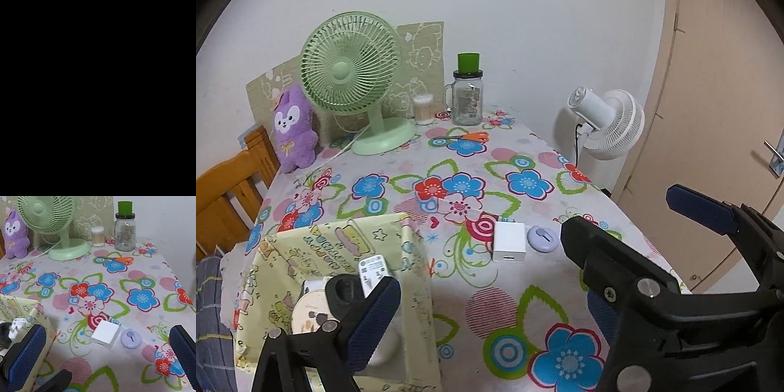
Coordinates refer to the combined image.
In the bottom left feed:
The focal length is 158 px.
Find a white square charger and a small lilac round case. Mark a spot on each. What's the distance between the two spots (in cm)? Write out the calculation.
White square charger: pixel (105, 334), depth: about 27.6 cm
Small lilac round case: pixel (131, 338), depth: about 28.2 cm
Difference across the image: about 5.0 cm
Depth difference = 28.2 - 27.6 = 0.6 cm
Distance = sqrt(difference across the image^2 + depth difference^2) = sqrt(5.0^2 + 0.6^2) = 5.0 cm
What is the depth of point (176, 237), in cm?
70.9
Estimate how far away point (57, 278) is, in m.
0.469
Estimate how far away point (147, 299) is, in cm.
37.8
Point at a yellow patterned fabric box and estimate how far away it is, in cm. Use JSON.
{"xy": [6, 305], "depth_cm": 26.7}
